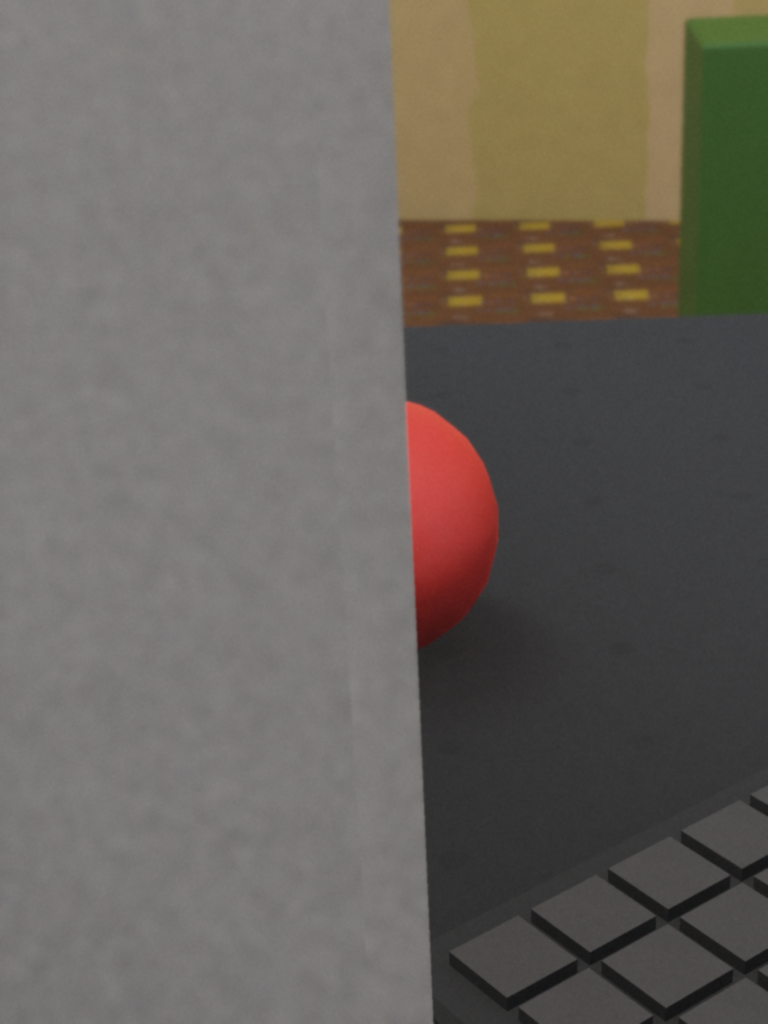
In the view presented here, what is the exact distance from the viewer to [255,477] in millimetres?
198

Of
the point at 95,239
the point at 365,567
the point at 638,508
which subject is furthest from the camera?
the point at 638,508

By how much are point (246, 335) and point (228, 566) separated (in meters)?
0.03

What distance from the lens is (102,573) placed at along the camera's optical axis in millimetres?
198

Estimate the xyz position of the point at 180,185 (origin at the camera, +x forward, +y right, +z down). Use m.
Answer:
(0.183, -0.020, -0.032)

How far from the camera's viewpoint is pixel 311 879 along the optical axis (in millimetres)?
221

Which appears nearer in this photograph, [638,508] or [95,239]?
[95,239]

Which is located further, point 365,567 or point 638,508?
point 638,508

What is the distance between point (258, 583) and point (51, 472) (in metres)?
0.03

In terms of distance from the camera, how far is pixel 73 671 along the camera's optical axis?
202 millimetres

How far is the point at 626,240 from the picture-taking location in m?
3.66

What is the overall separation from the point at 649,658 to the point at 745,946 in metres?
0.13

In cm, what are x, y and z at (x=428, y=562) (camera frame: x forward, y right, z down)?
(42.7, 1.0, 1.2)

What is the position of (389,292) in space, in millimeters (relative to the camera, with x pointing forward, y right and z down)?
(197, 1, -23)

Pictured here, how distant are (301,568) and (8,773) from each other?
0.129ft

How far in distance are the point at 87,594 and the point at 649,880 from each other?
179 millimetres

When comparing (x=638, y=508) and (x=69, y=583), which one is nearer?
(x=69, y=583)

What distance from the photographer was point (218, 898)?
21.9 cm

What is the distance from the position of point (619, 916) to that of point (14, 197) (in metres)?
0.20

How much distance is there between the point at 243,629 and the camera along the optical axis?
205 mm

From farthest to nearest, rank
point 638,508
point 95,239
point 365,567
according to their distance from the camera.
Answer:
1. point 638,508
2. point 365,567
3. point 95,239

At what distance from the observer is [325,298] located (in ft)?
0.63

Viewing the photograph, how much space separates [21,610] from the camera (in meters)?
0.20
